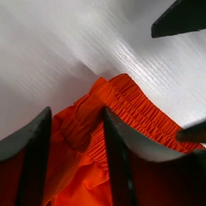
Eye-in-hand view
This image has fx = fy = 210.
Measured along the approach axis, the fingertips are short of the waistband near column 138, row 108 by 0.9 cm.
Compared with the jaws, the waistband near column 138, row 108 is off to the right.
